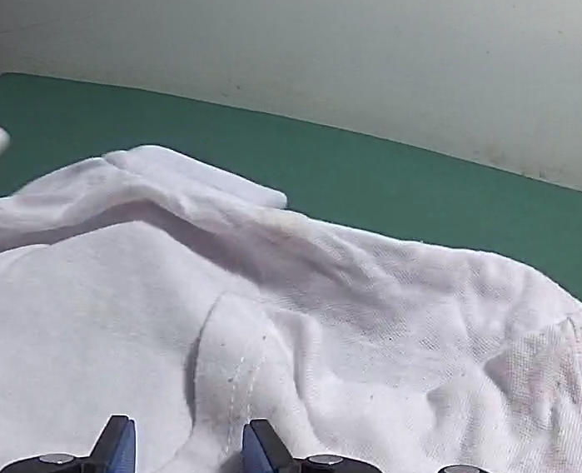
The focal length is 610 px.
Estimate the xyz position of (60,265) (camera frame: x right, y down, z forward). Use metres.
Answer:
(-0.076, 0.009, 0.197)

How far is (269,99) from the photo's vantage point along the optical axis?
1.456 ft

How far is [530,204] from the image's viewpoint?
0.340 meters

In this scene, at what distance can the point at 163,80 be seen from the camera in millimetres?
460

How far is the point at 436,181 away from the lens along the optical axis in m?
0.354

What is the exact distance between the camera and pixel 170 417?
0.518 ft

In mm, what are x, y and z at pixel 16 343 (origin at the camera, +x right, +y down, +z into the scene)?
(-84, 32, 176)

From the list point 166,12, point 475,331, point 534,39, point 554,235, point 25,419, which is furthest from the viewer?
point 166,12

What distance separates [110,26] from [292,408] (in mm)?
385

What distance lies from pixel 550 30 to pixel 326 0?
0.488 ft

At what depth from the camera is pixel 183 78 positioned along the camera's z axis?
0.455 metres

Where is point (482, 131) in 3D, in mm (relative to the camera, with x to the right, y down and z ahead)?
(132, -72, 408)

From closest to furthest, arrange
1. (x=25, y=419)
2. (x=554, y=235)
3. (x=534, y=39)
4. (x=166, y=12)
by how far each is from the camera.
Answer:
(x=25, y=419) → (x=554, y=235) → (x=534, y=39) → (x=166, y=12)

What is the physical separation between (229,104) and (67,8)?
15.4 centimetres

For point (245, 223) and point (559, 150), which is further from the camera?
point (559, 150)

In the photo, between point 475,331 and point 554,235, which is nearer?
point 475,331

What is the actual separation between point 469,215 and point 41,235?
0.712 feet

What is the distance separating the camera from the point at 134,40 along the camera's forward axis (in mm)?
450

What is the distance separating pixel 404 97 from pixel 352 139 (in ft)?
0.180

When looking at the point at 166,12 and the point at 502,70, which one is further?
the point at 166,12

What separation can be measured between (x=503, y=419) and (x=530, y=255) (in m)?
0.152

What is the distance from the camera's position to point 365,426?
0.520ft

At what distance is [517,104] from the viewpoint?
1.286 feet
